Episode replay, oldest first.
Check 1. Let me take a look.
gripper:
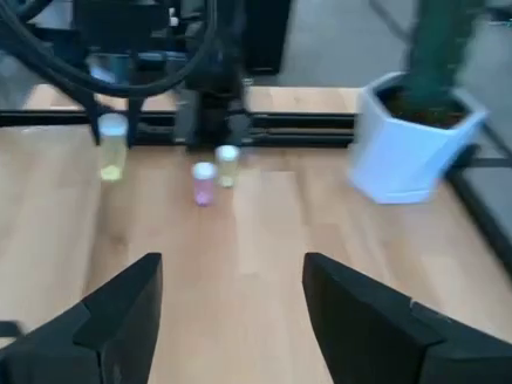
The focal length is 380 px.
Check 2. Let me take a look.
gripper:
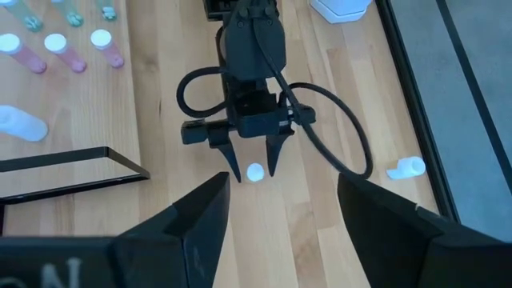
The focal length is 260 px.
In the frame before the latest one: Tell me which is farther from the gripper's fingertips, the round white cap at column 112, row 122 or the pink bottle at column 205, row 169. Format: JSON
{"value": "pink bottle"}

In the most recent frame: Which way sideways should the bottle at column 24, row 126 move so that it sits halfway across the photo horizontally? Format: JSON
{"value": "right"}

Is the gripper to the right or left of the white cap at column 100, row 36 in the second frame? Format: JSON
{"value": "right"}

